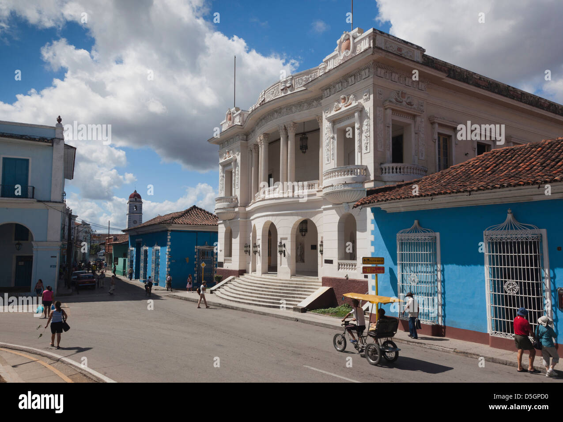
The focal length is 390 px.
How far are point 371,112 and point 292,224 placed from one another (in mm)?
8342

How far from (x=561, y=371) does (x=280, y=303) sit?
13.5 meters

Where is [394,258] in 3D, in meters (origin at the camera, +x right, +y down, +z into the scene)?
(4.58, 1.92, 15.96)

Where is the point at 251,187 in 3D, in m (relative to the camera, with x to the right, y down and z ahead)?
(-2.26, -1.78, 29.68)

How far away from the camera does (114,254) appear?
5916cm

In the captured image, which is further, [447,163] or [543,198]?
[447,163]

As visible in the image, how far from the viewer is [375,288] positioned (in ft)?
49.2

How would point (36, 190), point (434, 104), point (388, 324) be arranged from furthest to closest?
point (36, 190), point (434, 104), point (388, 324)

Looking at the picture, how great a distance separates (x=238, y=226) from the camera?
98.8ft

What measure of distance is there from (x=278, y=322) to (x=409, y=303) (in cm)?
597

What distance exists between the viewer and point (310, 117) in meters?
23.6

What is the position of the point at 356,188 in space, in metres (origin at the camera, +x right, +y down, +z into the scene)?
(3.61, -1.09, 18.92)

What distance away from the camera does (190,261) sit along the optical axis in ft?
117

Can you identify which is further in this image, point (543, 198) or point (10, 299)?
point (10, 299)

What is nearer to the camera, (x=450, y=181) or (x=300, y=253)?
(x=450, y=181)

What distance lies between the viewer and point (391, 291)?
15954 millimetres

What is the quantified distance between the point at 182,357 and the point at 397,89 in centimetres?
1592

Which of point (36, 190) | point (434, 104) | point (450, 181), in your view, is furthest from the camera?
point (36, 190)

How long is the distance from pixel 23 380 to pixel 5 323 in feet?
32.1

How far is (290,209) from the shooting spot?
24.1m

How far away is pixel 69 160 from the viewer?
34502mm

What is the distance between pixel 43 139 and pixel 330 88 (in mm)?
19430

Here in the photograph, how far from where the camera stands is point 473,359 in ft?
36.6
